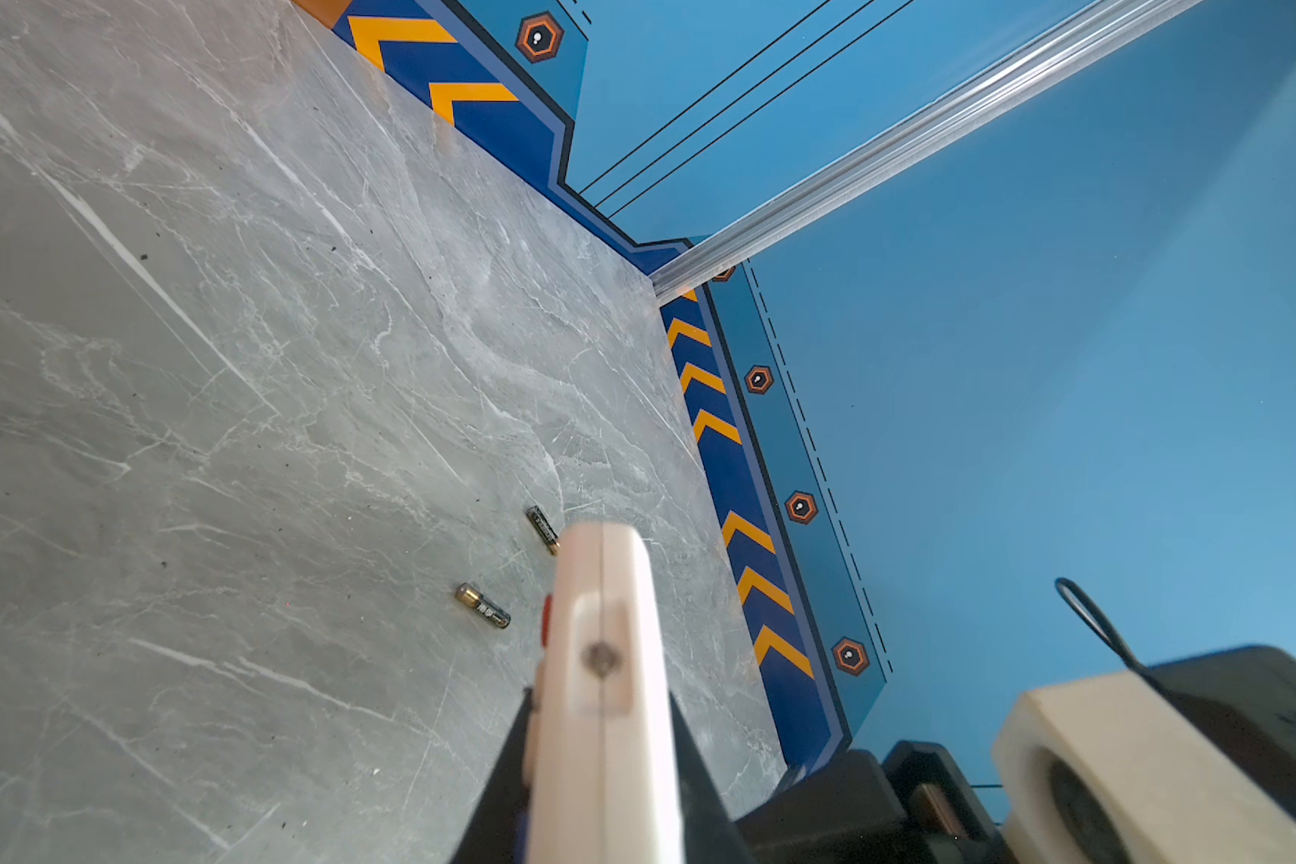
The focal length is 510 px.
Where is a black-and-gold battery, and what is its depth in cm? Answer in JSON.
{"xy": [468, 594], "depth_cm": 33.1}
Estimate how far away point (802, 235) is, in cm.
80.5
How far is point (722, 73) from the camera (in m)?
0.574
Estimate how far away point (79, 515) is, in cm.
20.0
